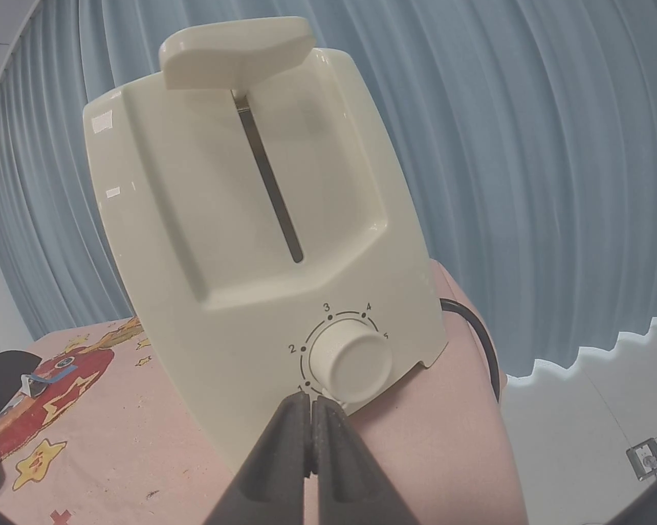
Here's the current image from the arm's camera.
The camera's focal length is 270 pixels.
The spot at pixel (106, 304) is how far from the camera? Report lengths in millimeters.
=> 1222 mm
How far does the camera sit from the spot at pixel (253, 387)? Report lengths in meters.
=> 0.086 m
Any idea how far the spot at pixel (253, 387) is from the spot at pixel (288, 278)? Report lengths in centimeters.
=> 4.1 cm
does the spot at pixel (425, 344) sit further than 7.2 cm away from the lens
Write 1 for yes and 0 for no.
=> 1
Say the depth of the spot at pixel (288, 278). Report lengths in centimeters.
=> 9.2 cm
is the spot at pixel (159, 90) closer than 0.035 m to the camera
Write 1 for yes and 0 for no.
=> 0
